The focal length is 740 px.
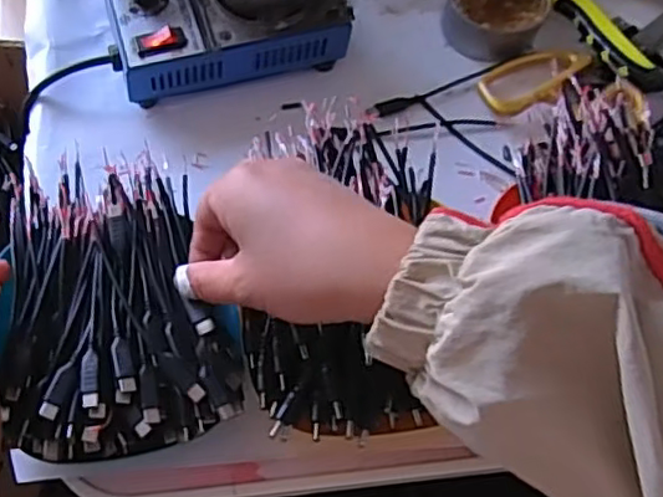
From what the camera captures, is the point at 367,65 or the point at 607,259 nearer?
the point at 607,259

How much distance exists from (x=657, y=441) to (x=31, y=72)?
0.43 meters

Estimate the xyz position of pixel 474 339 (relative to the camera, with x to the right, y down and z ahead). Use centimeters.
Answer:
(4.6, 3.1, 26.5)

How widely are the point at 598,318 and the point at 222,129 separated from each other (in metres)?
0.29

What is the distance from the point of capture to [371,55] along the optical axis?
20.79 inches

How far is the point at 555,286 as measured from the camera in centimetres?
25.8

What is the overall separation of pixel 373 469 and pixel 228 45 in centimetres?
27.0

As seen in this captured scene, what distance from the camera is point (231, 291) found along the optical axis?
0.33 meters

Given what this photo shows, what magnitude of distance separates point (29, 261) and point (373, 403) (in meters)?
0.20

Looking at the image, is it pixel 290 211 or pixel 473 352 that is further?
pixel 290 211

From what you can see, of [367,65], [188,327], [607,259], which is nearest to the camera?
[607,259]

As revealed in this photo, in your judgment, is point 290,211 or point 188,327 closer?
point 290,211

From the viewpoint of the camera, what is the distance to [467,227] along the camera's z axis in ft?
0.95

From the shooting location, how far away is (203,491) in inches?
14.97

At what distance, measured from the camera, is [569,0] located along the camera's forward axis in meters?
0.54

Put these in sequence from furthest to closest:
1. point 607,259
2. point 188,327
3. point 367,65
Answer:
point 367,65 > point 188,327 > point 607,259

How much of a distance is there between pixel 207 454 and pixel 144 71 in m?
0.24

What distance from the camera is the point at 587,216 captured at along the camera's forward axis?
0.28m

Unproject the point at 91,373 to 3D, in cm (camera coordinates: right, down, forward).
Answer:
(-11.7, 6.1, 34.1)

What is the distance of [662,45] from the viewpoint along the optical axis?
21.63 inches

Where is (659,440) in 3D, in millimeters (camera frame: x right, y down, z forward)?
(99, 61, 257)

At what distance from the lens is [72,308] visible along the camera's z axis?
36.8cm

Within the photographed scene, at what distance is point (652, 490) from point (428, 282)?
0.311 feet
